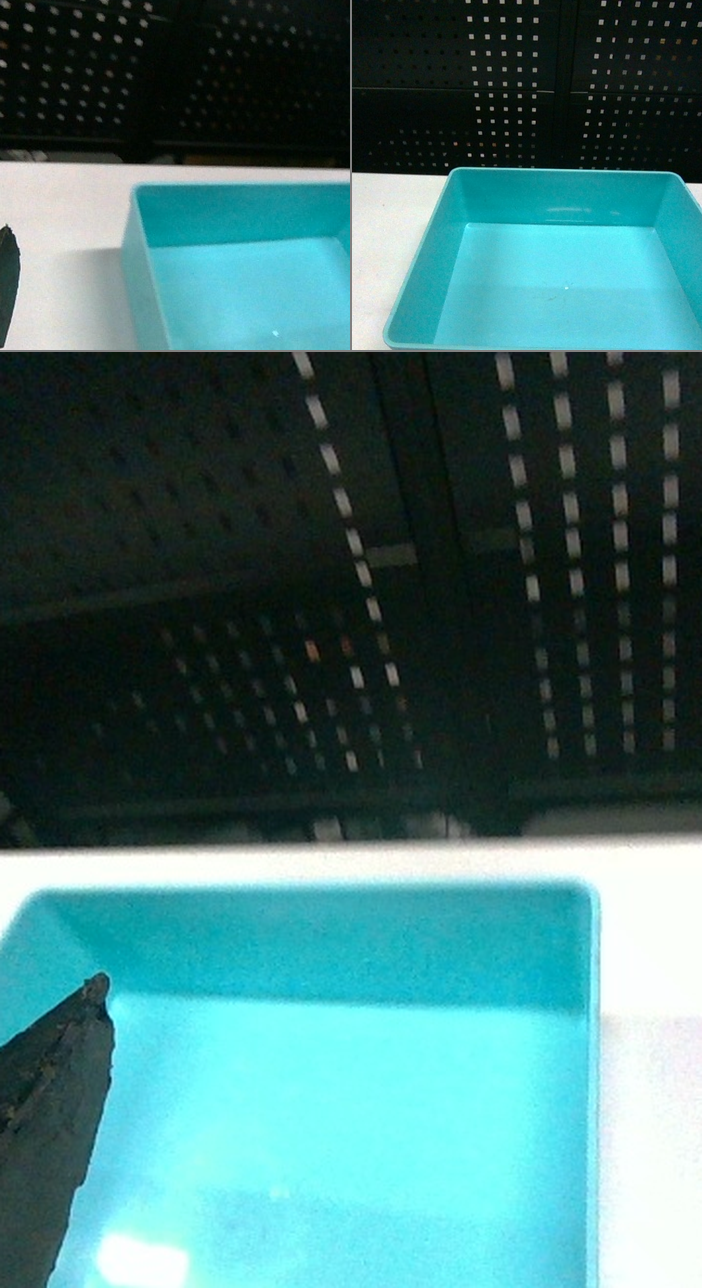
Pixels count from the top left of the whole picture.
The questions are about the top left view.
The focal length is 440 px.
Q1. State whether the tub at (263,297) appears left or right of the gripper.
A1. Confirmed: right.

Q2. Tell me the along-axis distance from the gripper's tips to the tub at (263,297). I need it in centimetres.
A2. Something like 26 centimetres.

